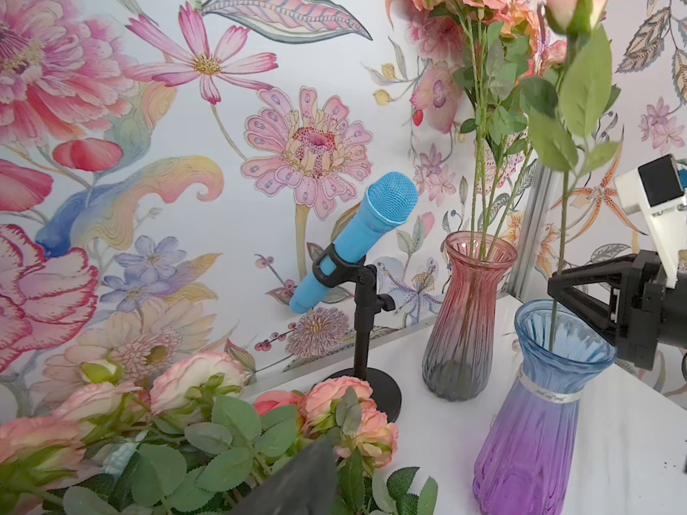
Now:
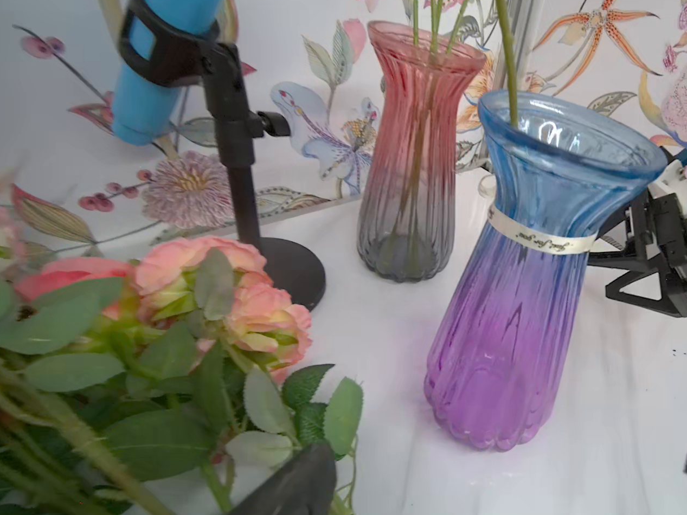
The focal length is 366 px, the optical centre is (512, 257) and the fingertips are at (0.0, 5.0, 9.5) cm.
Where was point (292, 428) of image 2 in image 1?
[396, 510]
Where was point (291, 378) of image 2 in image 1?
[393, 476]
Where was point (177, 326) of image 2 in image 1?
[323, 437]
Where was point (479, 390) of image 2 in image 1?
[511, 491]
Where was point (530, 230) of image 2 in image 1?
[543, 389]
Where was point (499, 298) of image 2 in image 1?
[524, 427]
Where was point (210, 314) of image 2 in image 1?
[345, 430]
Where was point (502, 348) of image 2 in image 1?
[527, 462]
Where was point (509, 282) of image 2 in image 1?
[532, 418]
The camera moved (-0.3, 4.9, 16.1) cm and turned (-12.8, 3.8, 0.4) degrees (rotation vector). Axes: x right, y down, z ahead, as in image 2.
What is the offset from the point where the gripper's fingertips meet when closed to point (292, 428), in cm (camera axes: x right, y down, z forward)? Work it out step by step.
Match in image 1: (396, 510)
Lens distortion: small
Without the rotation = (396, 510) rotated by (12.8, -3.8, -0.4) degrees = (385, 408)
Parallax in x = 385 − 292 = 93 px
Pixels from centre = 385 − 512 = -127 px
Depth = (focal length × move right − pixels from centre × move ahead) / parallax = (366 × (-0.3) − (-127) × 16.1) / 93 = (-109.8 − (-2044.7)) / 93 = 1934.9 / 93 = 20.8 cm
Right of the camera ≈ -12.5 cm
Down from the camera ≈ 9.1 cm
Offset = (right, down, depth) − fingertips = (-12.5, 9.1, 20.8) − (0.0, 5.0, 9.5) = (-12.5, 4.1, 11.3) cm
Would the fingertips close on that exact spot? no
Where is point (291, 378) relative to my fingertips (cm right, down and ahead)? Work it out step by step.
Match in image 1: (393, 476)
Lens distortion: small
Without the rotation = (393, 476) rotated by (12.8, -3.8, -0.4) degrees = (380, 381)
Parallax in x = 380 − 291 = 89 px
Pixels from centre = 380 − 512 = -132 px
Depth = (focal length × move right − pixels from centre × move ahead) / parallax = (366 × (-0.3) − (-132) × 16.1) / 89 = (-109.8 − (-2125.2)) / 89 = 2015.4 / 89 = 22.6 cm
Right of the camera ≈ -13.7 cm
Down from the camera ≈ 7.1 cm
Offset = (right, down, depth) − fingertips = (-13.7, 7.1, 22.6) − (0.0, 5.0, 9.5) = (-13.7, 2.1, 13.1) cm
Would the fingertips close on that exact spot? no
